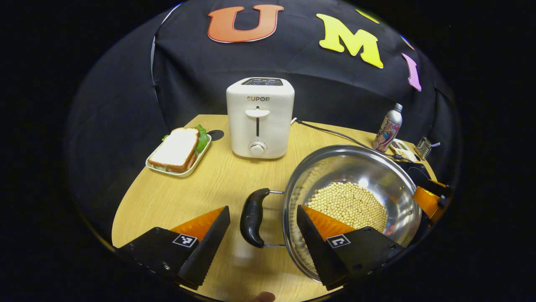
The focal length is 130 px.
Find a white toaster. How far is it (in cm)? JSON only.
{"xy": [259, 95], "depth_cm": 18.7}
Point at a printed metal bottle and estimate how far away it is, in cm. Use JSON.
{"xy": [382, 143], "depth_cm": 30.2}
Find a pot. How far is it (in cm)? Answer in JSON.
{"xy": [339, 162], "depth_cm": 21.0}
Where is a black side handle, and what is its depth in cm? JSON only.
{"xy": [252, 211], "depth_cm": 12.7}
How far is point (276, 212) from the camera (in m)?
0.185
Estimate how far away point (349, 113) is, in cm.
47.7
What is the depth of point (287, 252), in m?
0.132
